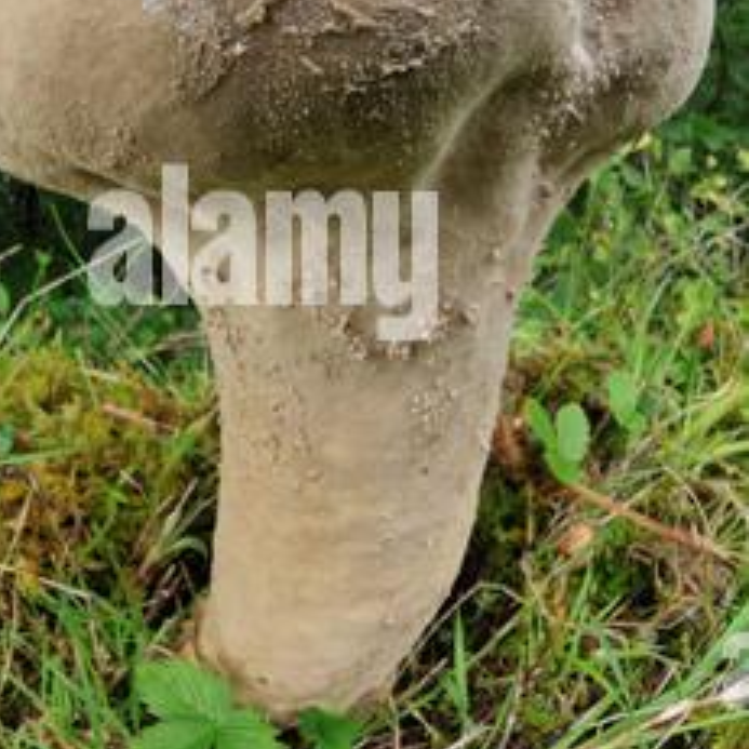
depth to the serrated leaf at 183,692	31.5 centimetres.
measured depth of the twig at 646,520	35.2 centimetres.
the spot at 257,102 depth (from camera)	25.6 centimetres.
